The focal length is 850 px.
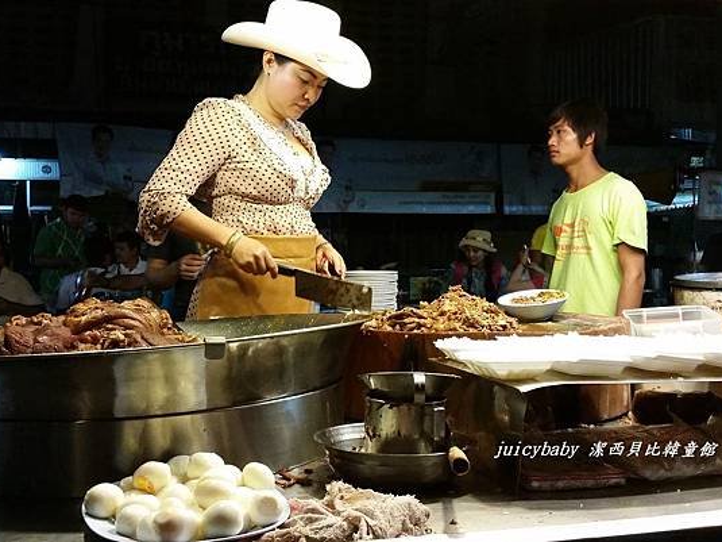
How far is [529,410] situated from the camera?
6.98 feet

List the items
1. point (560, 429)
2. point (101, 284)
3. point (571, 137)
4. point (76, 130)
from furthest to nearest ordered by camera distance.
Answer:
1. point (76, 130)
2. point (101, 284)
3. point (571, 137)
4. point (560, 429)

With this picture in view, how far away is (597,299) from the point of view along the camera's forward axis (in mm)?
4424

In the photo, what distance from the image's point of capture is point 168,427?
1.90m

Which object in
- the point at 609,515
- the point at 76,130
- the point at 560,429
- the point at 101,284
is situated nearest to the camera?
the point at 609,515

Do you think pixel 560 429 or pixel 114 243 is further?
pixel 114 243

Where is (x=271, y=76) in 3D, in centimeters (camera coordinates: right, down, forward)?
(-34, -73, 318)

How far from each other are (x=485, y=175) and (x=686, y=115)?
3.52 metres

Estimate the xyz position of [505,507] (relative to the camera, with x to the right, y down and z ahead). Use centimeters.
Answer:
(32, 53, 190)

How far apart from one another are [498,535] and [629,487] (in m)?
0.52

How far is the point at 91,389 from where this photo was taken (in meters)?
1.80

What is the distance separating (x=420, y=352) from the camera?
8.01ft

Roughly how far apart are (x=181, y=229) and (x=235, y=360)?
1.10 m

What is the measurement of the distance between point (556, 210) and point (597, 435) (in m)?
2.79

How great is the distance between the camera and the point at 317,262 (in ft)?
10.4

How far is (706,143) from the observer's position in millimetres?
11447

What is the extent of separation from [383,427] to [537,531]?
405 mm

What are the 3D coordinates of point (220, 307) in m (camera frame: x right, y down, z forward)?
(-0.53, 0.14, 3.17)

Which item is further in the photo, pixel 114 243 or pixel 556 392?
pixel 114 243

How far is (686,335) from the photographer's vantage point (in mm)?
2307

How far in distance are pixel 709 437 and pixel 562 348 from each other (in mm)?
477

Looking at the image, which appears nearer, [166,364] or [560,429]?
[166,364]

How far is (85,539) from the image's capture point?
162 centimetres
